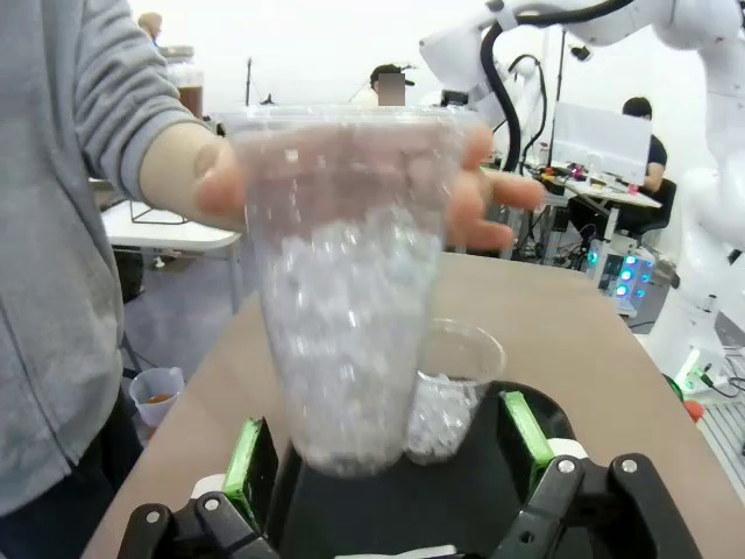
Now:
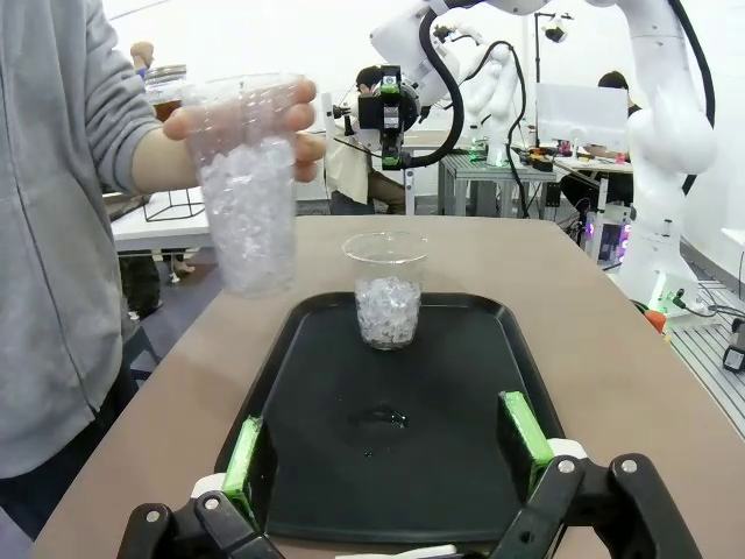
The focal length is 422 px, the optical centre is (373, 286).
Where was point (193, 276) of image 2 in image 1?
[178, 263]
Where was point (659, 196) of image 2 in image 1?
[705, 266]
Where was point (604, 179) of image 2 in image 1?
[615, 209]
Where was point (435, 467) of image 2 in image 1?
out of view
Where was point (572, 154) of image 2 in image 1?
[585, 179]
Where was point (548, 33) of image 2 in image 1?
[574, 51]
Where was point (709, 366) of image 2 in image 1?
[729, 452]
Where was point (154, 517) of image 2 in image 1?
on the gripper
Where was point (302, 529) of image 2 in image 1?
out of view
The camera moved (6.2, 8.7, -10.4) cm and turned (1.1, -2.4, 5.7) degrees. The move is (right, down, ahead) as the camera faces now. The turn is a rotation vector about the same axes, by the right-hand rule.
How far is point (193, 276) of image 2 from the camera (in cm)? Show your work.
Same point in image 1: (178, 263)
Lens distortion: too large to triangulate
Estimated depth ≈ 286.0 cm
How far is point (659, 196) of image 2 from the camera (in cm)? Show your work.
Same point in image 1: (705, 266)
Lens distortion: too large to triangulate
Estimated depth ≈ 64.5 cm
